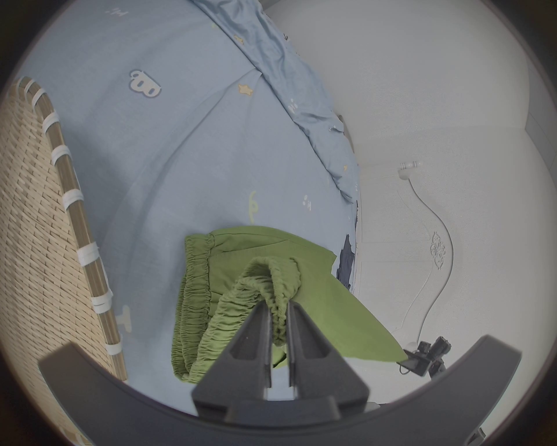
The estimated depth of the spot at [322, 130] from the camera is 46.1 cm.
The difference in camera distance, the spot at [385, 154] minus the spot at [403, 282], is 43.2 cm.
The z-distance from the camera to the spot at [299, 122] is 39.4 cm.
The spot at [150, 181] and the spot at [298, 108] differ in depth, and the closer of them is the spot at [150, 181].
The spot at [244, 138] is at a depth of 23.3 cm.
